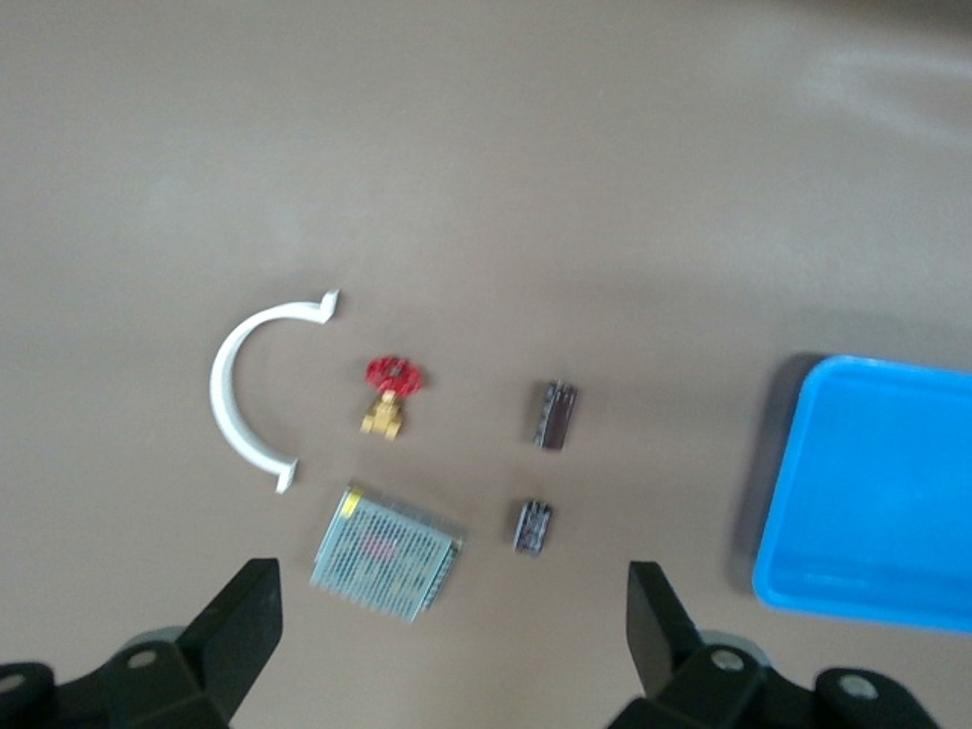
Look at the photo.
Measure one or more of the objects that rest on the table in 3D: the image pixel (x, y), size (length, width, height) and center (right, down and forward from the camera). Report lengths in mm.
1. white curved plastic handle: [225, 409], [199, 97, 19], [-211, 15, 564] mm

